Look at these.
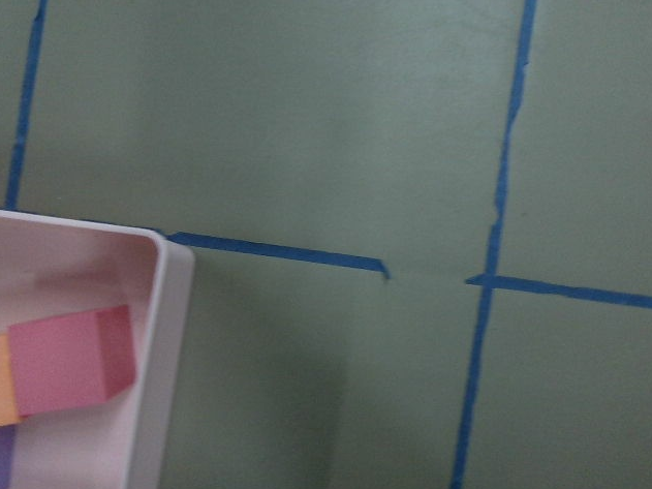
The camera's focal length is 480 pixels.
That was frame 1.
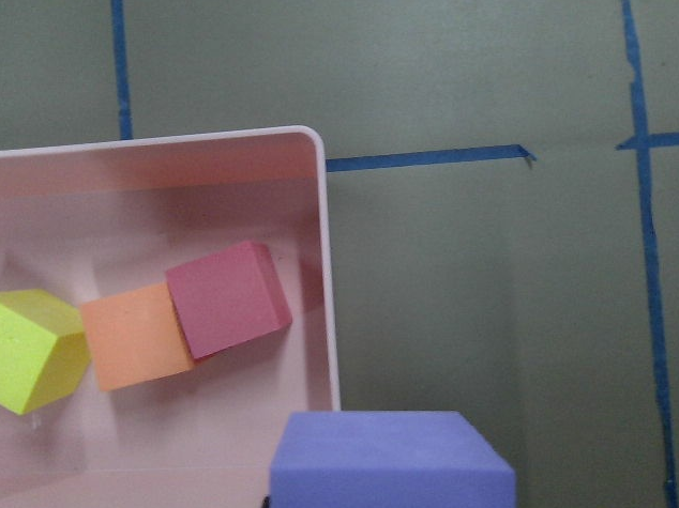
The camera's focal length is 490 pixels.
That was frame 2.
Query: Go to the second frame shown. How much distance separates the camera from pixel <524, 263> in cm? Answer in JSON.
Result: {"estimate_cm": 37.3}
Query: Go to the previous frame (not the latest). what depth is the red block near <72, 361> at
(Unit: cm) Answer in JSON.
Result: {"estimate_cm": 32.6}
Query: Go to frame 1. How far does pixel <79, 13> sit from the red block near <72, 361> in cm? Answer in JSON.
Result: {"estimate_cm": 27.9}
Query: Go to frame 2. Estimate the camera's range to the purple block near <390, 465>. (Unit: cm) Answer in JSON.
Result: {"estimate_cm": 12.5}
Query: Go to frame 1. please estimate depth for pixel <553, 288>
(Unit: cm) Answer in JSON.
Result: {"estimate_cm": 38.9}
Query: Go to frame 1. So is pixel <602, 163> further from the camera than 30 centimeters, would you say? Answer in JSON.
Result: {"estimate": true}
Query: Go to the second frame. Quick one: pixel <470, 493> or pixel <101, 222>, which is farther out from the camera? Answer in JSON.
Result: {"estimate": "pixel <101, 222>"}
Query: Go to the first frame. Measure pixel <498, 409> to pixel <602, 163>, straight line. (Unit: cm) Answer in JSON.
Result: {"estimate_cm": 21.9}
